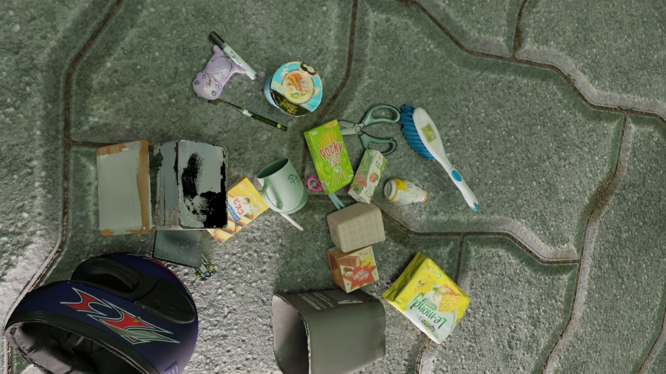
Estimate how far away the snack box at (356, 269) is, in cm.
117.4
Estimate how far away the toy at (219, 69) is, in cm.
99.3
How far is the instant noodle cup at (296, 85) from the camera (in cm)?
101.9
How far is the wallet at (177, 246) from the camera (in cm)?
98.5
